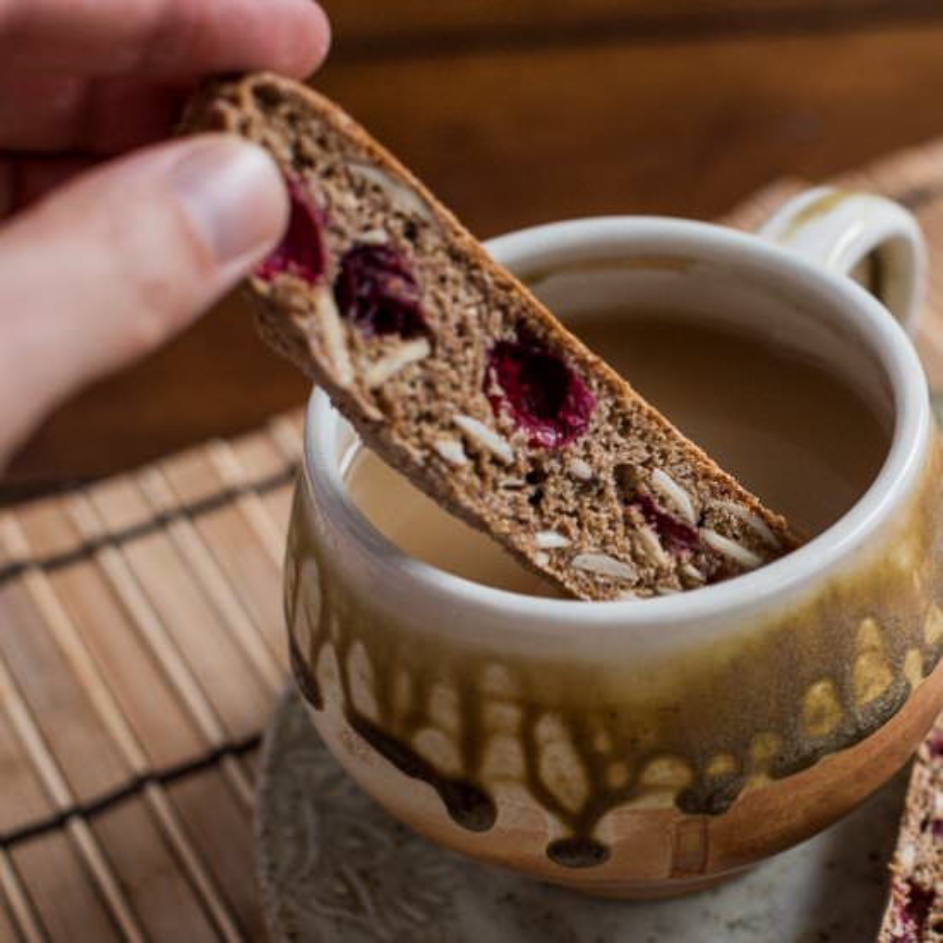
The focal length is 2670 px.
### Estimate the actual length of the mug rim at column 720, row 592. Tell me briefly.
Looks like 83 mm.

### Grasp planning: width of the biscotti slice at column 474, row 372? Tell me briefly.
Probably around 29 mm.

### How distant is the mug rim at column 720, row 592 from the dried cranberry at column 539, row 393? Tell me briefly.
Close to 37 mm.

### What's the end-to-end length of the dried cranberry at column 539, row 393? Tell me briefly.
Estimated 16 mm.

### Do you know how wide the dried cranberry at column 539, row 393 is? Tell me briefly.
Probably around 10 mm.

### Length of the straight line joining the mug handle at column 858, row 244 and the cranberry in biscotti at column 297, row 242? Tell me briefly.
About 114 mm.

